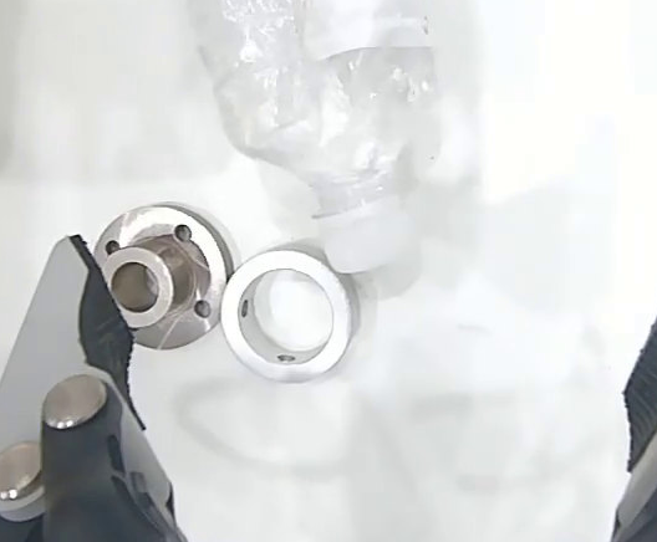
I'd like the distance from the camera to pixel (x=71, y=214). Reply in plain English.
Pixel (x=71, y=214) sits about 260mm away.
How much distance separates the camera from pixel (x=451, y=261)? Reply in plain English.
I'd estimate 226mm.
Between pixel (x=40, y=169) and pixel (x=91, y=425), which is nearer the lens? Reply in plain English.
That would be pixel (x=91, y=425).
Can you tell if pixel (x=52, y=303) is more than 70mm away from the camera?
Yes
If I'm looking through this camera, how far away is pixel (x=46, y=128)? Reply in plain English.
It's roughly 254mm from the lens.
